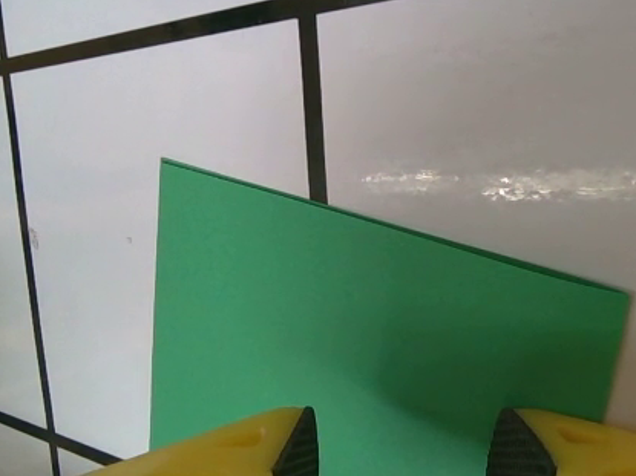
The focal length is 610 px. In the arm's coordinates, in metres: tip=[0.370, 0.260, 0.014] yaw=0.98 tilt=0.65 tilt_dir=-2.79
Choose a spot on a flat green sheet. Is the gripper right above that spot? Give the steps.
Flat green sheet: at (370, 314)
Going straight down, the gripper lands at: (433, 421)
Offset right in the picture: about -0.011 m
Offset up in the picture: about 0.017 m
Picture right, in the arm's axes = (cos(yaw), sin(yaw)) = (cos(0.98), sin(0.98)) = (0.557, 0.830)
Picture up, in the arm's axes = (-sin(yaw), cos(yaw)) = (-0.830, 0.557)
Move = offset right * picture right + offset up * picture up = -0.011 * (0.557, 0.830) + 0.017 * (-0.830, 0.557) = (-0.020, 0.000) m
New position = tip + move = (0.370, 0.260) + (-0.020, 0.000) = (0.350, 0.260) m
Length of the move = sqrt((-0.020)^2 + 0.000^2) = 0.02000 m
Lined up (within 0.02 m)? 0.02000 >= 0.02, so no
